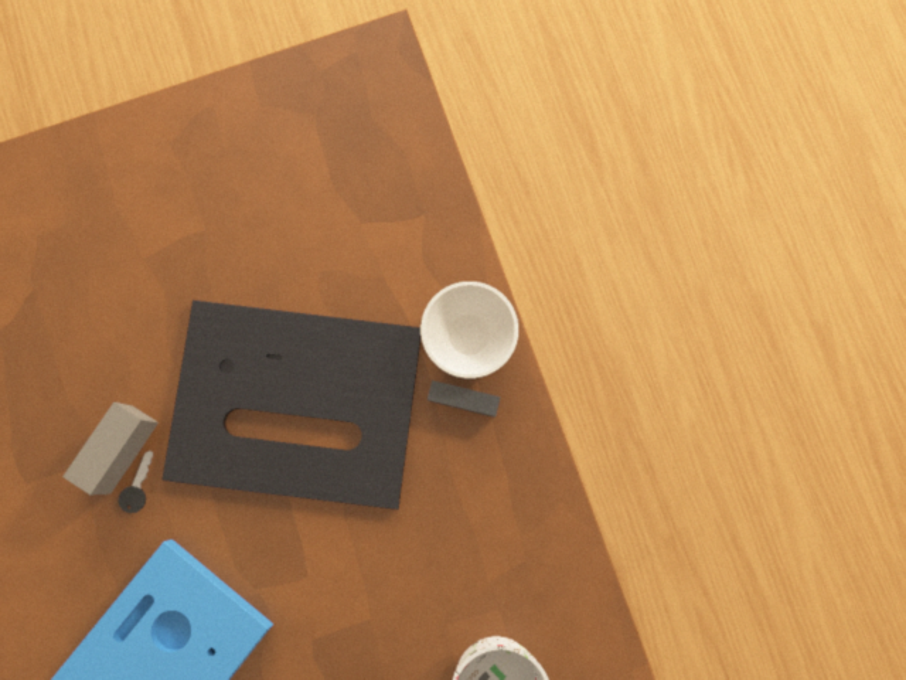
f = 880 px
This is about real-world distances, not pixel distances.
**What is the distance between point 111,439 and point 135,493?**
6.4 centimeters

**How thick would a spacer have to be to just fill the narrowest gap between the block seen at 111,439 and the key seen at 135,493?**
0.6 centimeters

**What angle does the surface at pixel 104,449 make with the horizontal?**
0°

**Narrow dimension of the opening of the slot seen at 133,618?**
1.1 centimeters

